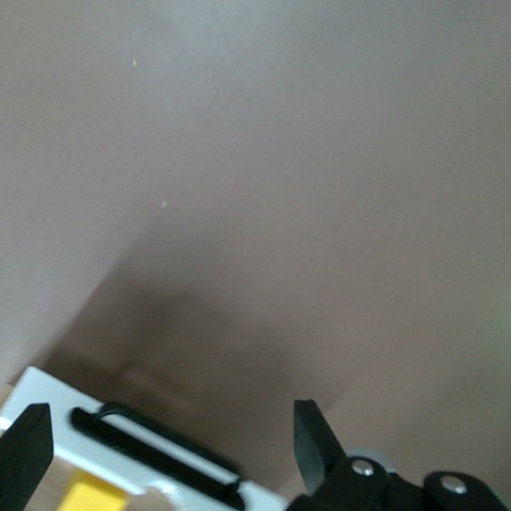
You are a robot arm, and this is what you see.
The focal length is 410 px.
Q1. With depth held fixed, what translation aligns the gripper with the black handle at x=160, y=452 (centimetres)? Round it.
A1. 3 cm to the left, 15 cm down

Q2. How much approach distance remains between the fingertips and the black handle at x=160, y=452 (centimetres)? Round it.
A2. 21 cm

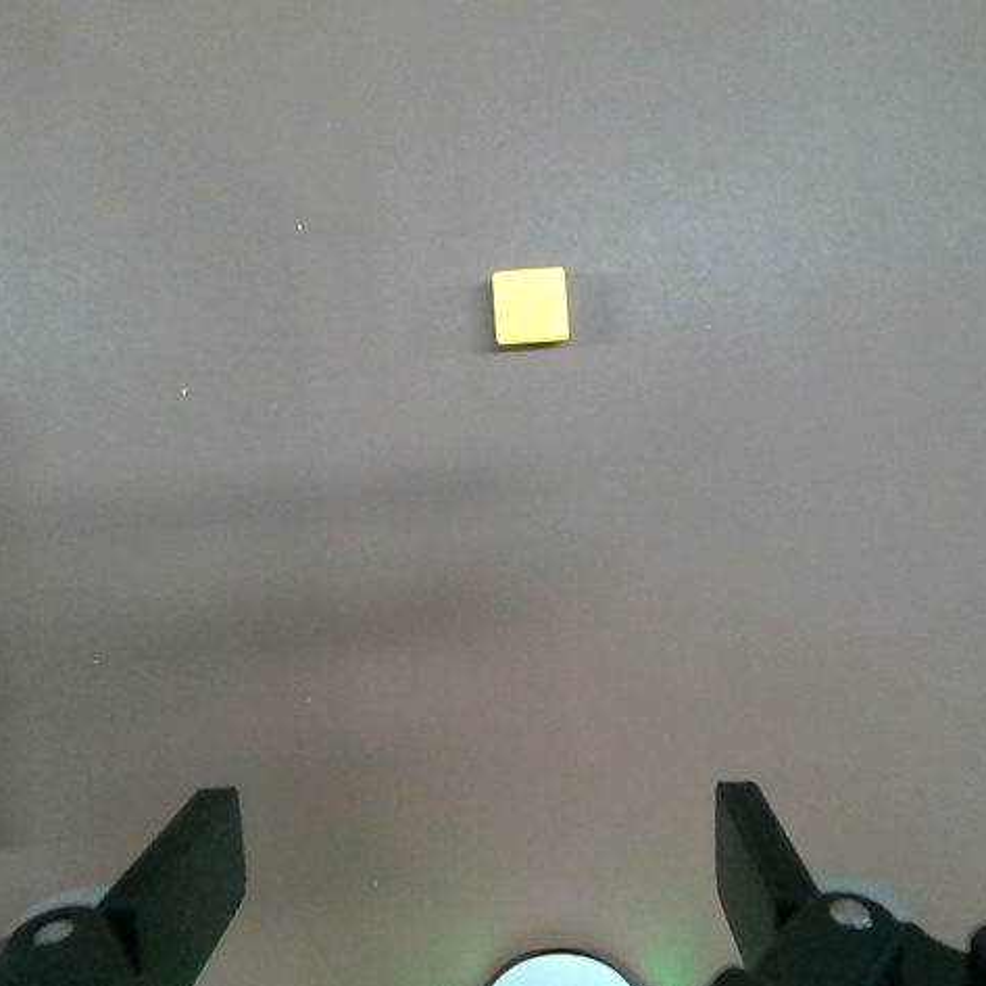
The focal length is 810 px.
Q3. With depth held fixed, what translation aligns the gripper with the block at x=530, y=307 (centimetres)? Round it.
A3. 1 cm to the right, 15 cm up

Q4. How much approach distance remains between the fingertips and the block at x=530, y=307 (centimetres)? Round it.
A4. 41 cm

